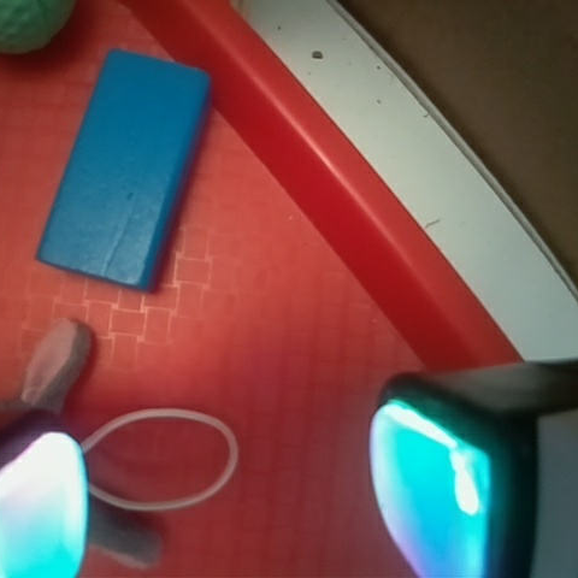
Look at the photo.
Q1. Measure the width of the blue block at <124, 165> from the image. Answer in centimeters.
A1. Approximately 3.0 cm

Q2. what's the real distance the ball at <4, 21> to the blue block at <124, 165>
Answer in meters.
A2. Approximately 0.046 m

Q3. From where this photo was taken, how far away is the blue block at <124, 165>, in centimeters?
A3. Approximately 10.1 cm

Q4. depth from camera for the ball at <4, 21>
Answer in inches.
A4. Approximately 3.6 in

